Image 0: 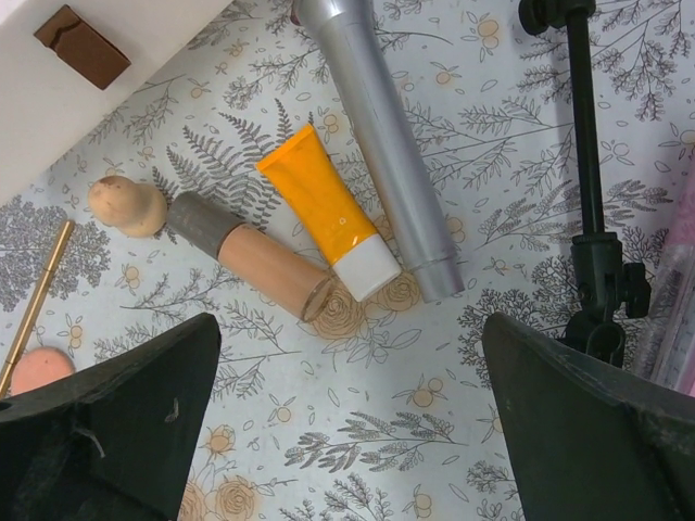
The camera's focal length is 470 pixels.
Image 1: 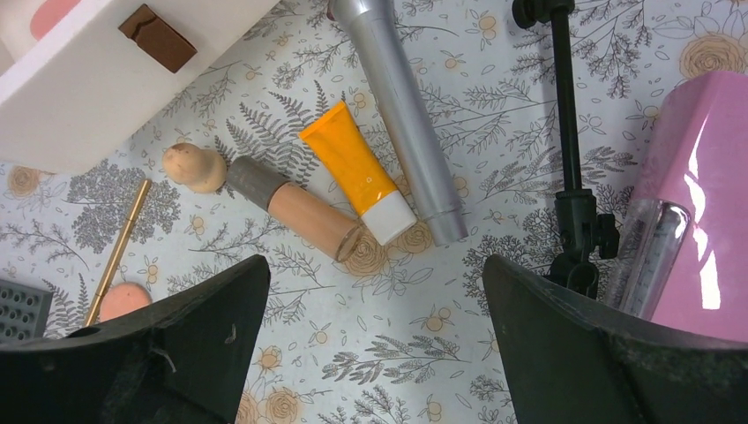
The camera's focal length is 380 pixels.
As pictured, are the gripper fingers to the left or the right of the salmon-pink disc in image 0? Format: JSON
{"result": "right"}
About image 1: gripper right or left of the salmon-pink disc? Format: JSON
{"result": "right"}
